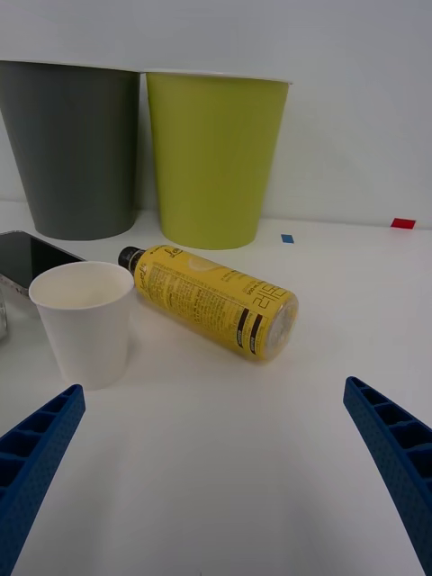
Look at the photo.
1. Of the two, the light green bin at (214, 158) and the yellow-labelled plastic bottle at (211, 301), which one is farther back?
the light green bin
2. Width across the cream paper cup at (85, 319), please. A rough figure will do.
0.06 m
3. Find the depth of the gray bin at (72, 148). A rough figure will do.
0.46 m
